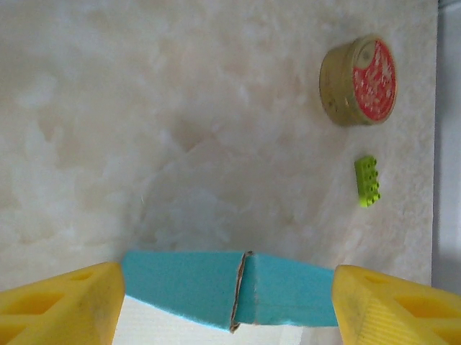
In image terms, to be aligned with the gripper, the tin near (359, 80) must travel to the left.
The gripper lines up with the green brick near (367, 180) by moving to the right.
the on-screen vertical direction for getting the tin near (359, 80) to the green brick near (367, 180) is down
